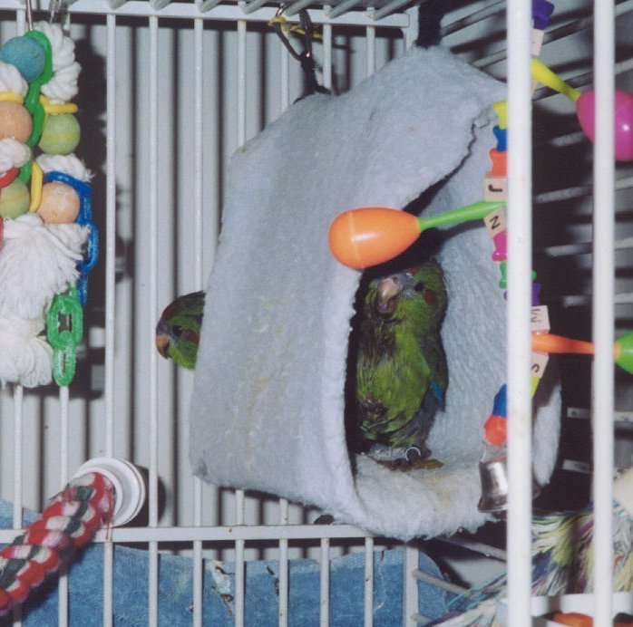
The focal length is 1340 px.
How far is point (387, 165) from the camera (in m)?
0.675
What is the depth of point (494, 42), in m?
1.017
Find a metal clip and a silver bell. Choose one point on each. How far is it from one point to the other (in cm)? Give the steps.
Metal clip: pixel (302, 31), depth ≈ 86.7 cm
Silver bell: pixel (497, 486), depth ≈ 63.3 cm
Difference across the image ≈ 28.2 cm
Depth difference = 86.7 − 63.3 = 23.4 cm
Distance = √(difference across the image² + depth difference²) = √(28.2² + 23.4²) = 36.6 cm
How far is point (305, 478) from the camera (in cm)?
69.6
